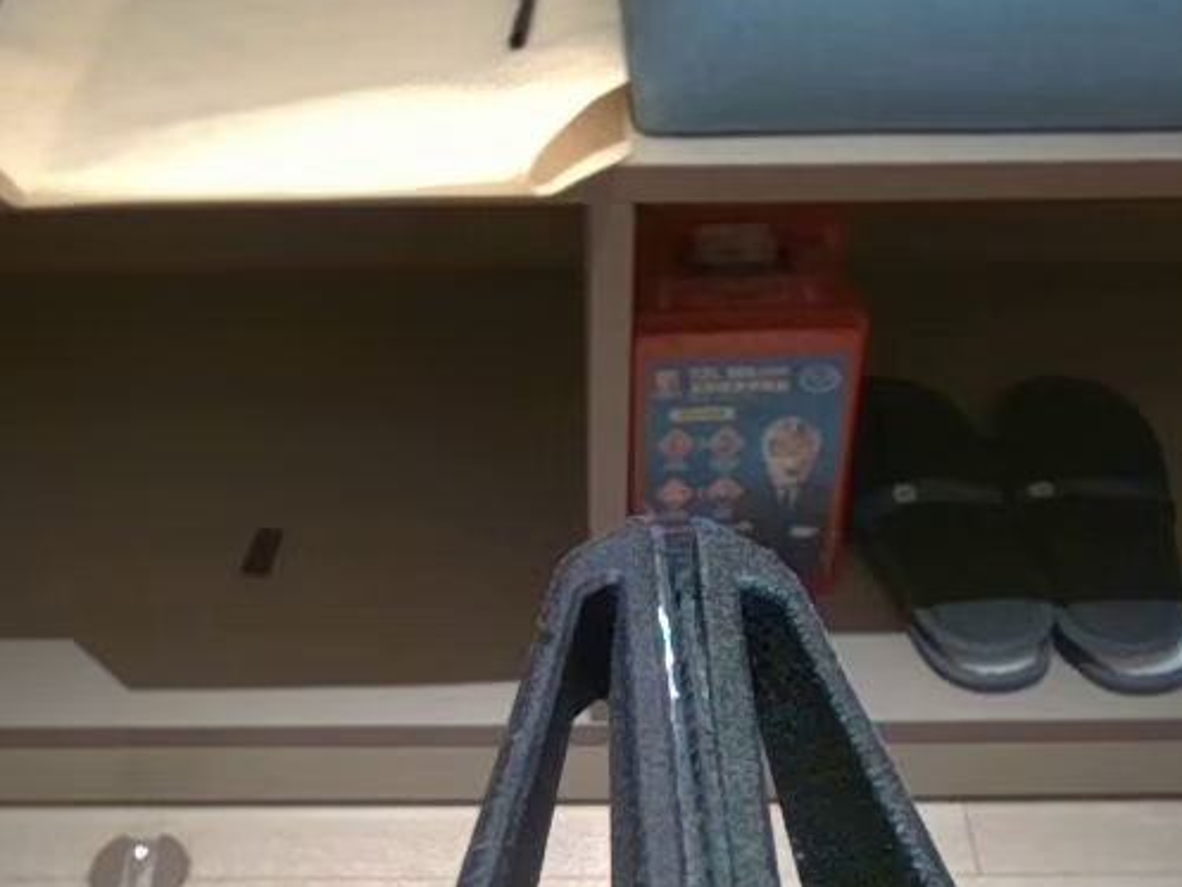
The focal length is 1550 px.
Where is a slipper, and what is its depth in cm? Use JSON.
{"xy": [926, 507], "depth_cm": 97.7}
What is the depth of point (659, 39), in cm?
65.0
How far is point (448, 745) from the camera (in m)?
0.915
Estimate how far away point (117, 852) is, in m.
0.935
